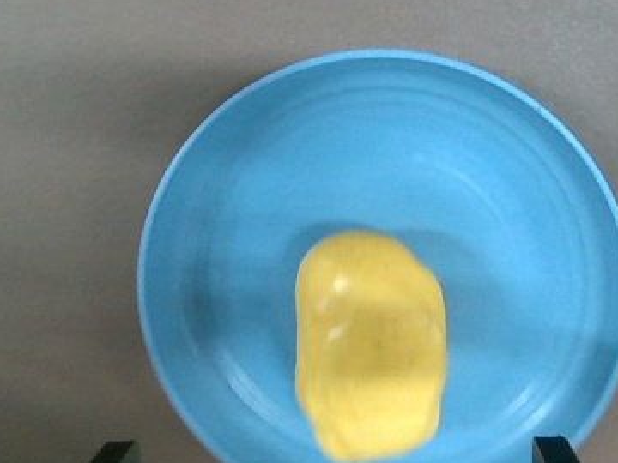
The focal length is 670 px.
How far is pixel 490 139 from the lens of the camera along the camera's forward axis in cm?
25.5

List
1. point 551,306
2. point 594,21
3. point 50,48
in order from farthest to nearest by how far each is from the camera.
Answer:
point 50,48
point 551,306
point 594,21

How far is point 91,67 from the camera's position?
29.0cm

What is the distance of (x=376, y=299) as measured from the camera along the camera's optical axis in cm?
24.5

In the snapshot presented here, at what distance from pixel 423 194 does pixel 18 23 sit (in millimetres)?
186

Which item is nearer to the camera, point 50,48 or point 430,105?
point 430,105

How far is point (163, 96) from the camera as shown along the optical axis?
0.287m

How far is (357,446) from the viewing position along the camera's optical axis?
25.8 cm

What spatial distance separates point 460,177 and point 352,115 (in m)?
0.050

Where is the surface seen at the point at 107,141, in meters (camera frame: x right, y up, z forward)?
(-0.086, 0.039, 0.297)

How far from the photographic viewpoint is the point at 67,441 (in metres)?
0.337

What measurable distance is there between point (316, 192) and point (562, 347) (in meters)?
0.120

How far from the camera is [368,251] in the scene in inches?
9.96

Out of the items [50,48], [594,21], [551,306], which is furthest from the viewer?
[50,48]

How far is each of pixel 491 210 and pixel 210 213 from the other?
0.116 metres

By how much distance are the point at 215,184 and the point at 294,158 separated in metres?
0.034

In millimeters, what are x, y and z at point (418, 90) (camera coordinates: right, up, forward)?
(43, 55, 255)

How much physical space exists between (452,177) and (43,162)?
179 mm

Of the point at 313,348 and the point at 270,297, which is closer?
the point at 313,348

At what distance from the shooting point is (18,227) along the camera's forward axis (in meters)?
0.315

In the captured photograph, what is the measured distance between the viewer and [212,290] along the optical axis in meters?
0.294

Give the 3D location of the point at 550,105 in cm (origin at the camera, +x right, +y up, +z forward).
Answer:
(9.6, 5.0, 25.6)
